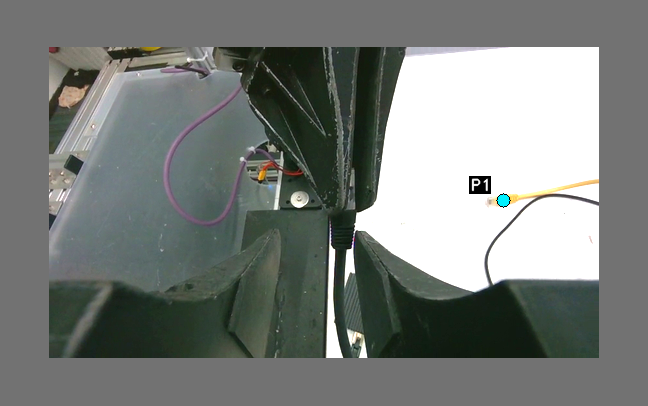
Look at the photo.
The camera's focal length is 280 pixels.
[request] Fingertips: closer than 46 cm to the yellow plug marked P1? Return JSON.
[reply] {"answer": true}
